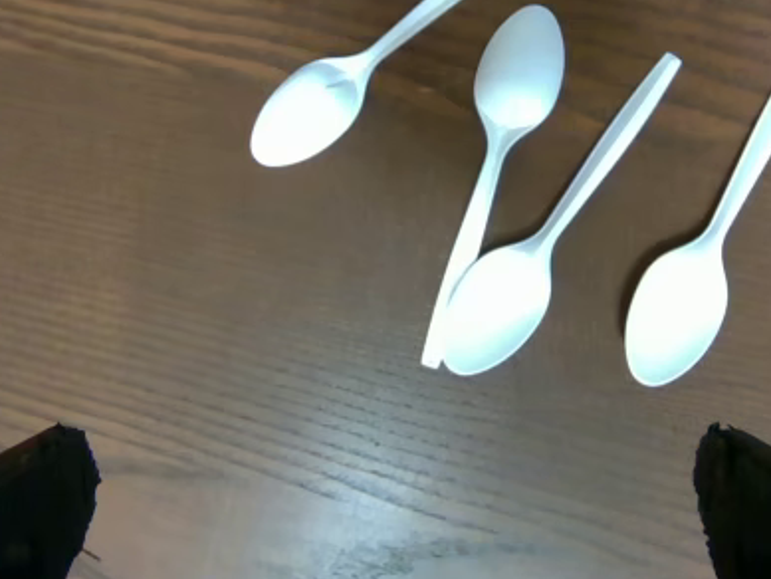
The gripper needs to line up with the white spoon at (498,302); what side-to-side move does that take?
A) 4.8 cm to the left
B) 4.8 cm to the right
B)
How far forward, along the gripper's axis, is the white spoon at (498,302) from the tips of the jaws?
A) 48.5 cm
B) 28.4 cm
C) 9.7 cm
D) 16.6 cm
D)
